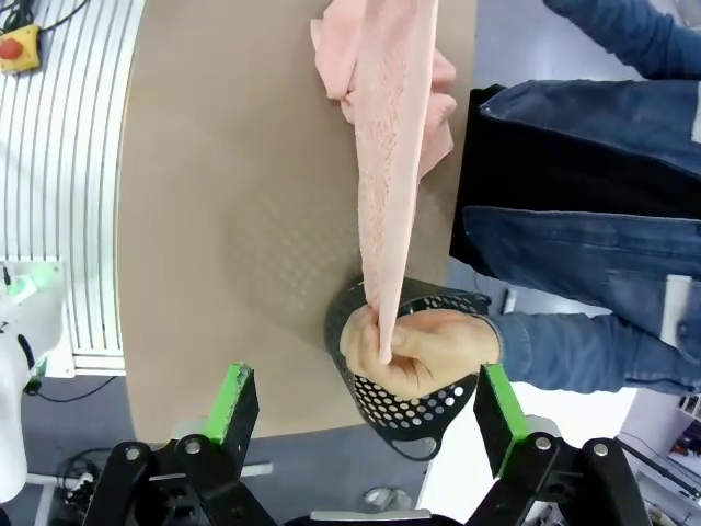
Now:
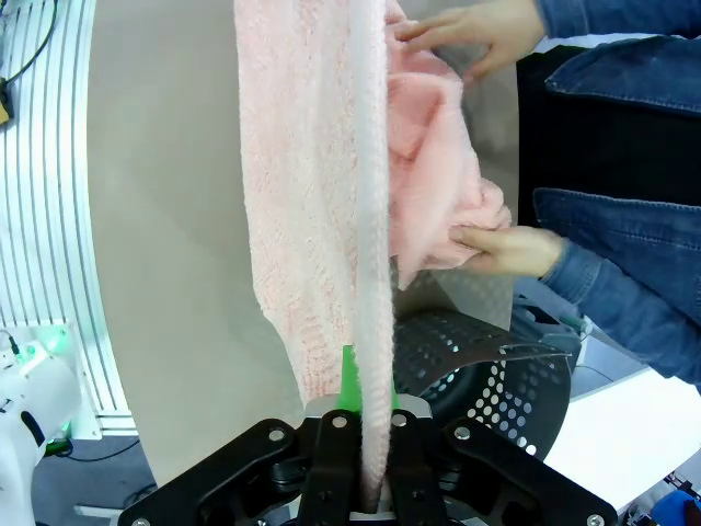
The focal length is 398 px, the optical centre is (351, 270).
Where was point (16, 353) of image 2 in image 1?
[8, 284]
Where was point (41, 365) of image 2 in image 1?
[31, 297]
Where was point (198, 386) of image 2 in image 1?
[188, 319]
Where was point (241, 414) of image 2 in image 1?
[220, 348]
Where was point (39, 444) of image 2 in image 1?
[30, 367]
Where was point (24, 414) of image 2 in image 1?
[20, 337]
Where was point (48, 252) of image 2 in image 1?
[54, 193]
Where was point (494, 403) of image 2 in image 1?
hidden
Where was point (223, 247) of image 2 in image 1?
[230, 202]
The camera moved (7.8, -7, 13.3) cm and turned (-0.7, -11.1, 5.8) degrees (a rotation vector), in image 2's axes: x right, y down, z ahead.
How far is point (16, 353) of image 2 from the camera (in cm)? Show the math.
In image 1: (8, 284)
Lens distortion: too large to triangulate
Depth by eye: about 50.3 cm
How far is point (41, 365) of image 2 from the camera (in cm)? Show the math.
In image 1: (31, 297)
Lens distortion: too large to triangulate
Depth by eye: about 52.1 cm
